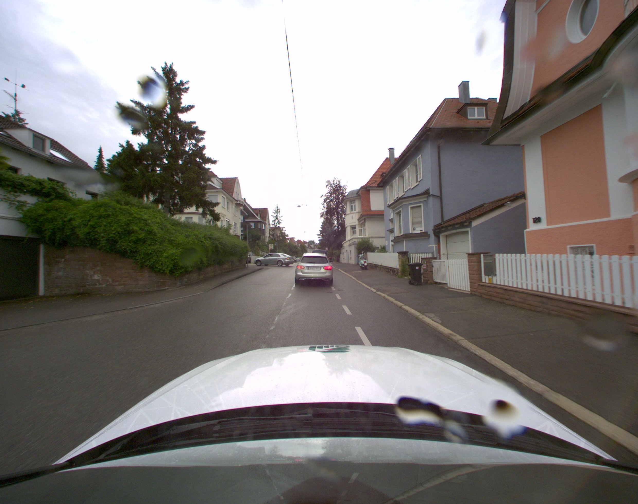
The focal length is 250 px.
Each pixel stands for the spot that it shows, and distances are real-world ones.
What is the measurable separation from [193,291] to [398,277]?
959 cm

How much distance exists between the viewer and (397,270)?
1412cm

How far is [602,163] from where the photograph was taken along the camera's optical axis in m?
5.63

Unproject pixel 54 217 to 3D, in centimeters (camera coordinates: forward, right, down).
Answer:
(990, -1010, -130)

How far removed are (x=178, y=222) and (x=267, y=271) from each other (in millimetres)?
6928

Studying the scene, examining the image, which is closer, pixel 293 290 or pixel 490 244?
pixel 293 290

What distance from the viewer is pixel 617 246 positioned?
534cm

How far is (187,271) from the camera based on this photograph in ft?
38.0

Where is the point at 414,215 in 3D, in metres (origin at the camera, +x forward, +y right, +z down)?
(15.07, 5.87, -2.18)

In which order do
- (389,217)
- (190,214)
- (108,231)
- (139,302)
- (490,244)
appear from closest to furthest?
(139,302) → (108,231) → (490,244) → (389,217) → (190,214)

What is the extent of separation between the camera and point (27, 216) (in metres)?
9.77

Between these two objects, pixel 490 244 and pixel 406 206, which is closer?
pixel 490 244

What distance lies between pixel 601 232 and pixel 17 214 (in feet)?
61.7

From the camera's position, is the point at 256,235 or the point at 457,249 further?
the point at 256,235

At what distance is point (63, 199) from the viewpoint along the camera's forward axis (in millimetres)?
10320

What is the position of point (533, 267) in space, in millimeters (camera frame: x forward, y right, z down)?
(5487, 4837, 344)

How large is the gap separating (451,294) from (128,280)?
12578 mm

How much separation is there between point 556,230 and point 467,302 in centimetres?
332

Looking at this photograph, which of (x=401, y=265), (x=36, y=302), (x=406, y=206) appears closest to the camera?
(x=36, y=302)

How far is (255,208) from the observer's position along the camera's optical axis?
77.4m

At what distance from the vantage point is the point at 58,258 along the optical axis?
1076cm

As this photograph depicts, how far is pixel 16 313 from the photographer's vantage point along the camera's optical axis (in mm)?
6867

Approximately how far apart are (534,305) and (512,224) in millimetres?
6987
